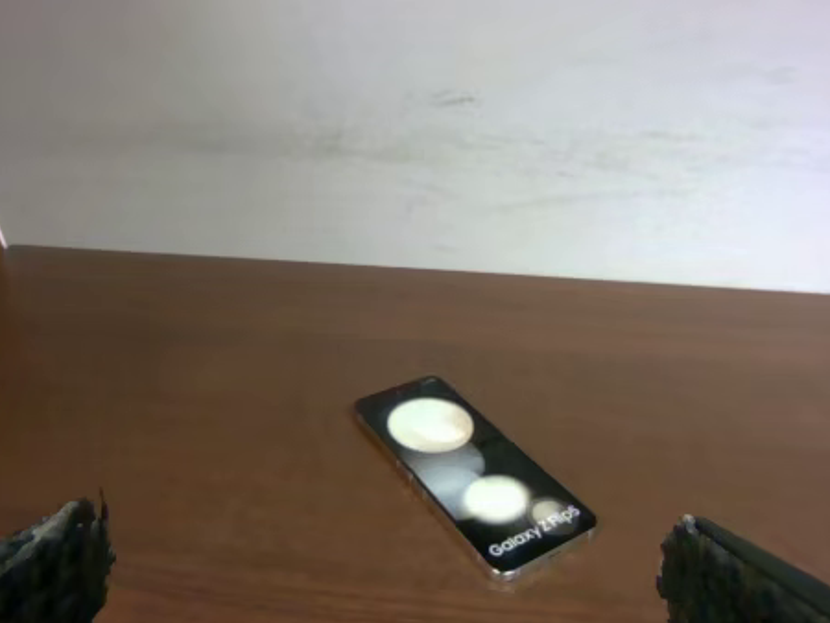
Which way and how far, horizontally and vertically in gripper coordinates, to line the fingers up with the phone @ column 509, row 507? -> The alignment correction needed for the phone @ column 509, row 507 in the end effector's frame is 6.3 centimeters right and 16.5 centimeters down.
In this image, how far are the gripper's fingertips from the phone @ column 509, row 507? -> Measured from the fingertips, the phone @ column 509, row 507 is 25.9 centimeters away.
